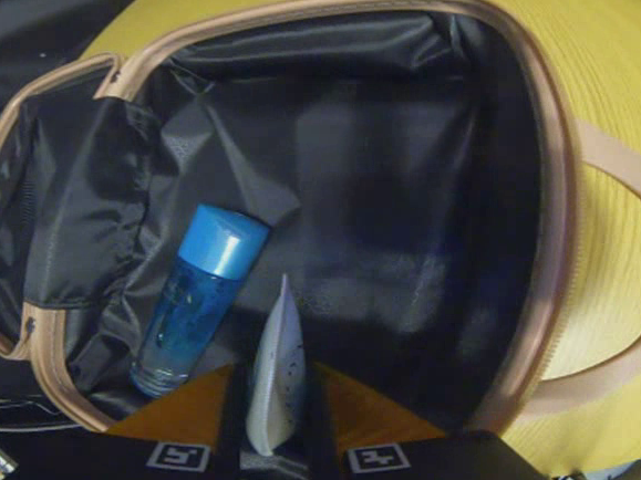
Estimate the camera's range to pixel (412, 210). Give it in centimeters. 17.8
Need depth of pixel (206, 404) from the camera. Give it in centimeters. 9.9
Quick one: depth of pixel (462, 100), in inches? 6.8
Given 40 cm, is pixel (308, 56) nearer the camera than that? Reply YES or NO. YES
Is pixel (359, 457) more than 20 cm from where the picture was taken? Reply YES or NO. NO
